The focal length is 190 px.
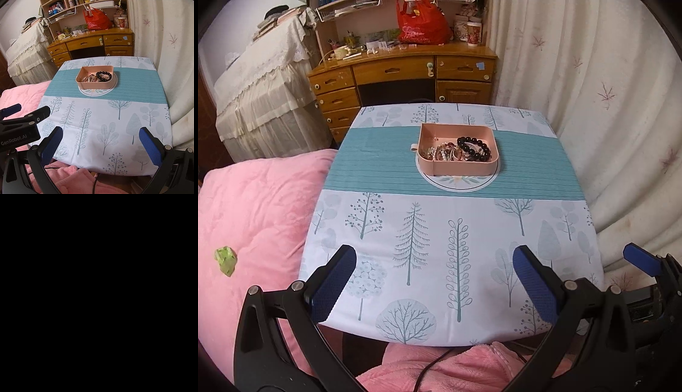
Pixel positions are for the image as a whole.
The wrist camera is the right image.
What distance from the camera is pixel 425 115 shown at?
0.569 metres

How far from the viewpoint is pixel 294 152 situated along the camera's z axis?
4.249 ft

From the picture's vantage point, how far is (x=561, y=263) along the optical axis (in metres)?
0.305

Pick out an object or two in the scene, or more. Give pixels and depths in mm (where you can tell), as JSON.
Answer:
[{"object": "wooden desk", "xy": [406, 78], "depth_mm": 991}, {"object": "round white mat", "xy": [461, 182], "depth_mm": 422}, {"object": "pink quilt", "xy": [255, 211]}, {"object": "red bag", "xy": [423, 22]}, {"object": "worktop", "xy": [446, 257], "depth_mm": 330}, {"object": "cream curtain", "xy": [605, 105]}]

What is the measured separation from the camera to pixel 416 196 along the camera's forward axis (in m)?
0.403

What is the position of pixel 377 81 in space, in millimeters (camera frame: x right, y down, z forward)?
(-366, -694, 989)

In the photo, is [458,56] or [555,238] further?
[458,56]

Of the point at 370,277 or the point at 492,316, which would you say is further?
the point at 370,277

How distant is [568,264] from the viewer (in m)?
0.300

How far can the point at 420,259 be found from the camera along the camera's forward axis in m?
0.328

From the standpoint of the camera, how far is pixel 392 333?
249mm

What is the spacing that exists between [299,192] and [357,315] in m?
0.539

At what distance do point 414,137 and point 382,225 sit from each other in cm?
26.8

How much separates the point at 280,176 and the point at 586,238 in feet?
3.641

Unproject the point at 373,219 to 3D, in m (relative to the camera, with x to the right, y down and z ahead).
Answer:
(-0.131, 0.062, 0.373)

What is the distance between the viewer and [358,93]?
1057mm

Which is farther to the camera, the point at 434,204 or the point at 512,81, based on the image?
the point at 512,81

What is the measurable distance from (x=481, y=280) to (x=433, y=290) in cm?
9.0
